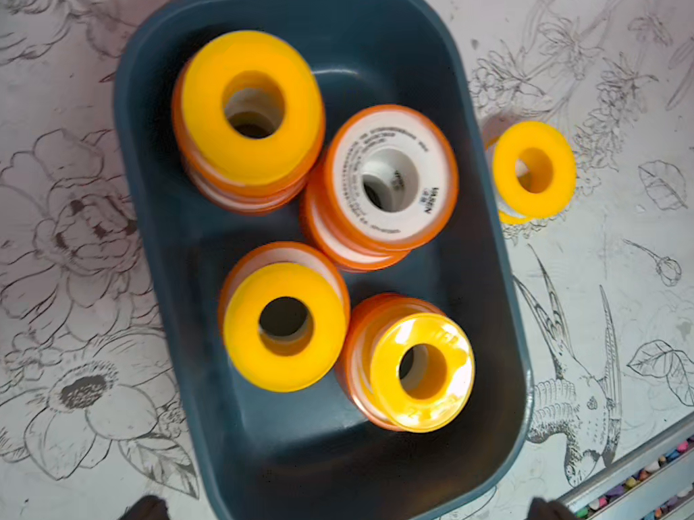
The camera sees pixel x=281, y=185 at a depth of 214 mm.
A string stretched from pixel x=331, y=166 to pixel x=643, y=363 would measure 264 mm.
Taking depth into account, pixel x=611, y=134 and pixel x=225, y=65 are 272 mm apart.
Of pixel x=611, y=134 and pixel x=225, y=65, the lower depth value goes to pixel x=225, y=65.
As the crow flies, pixel x=281, y=185 to pixel x=277, y=94 is 38 mm.
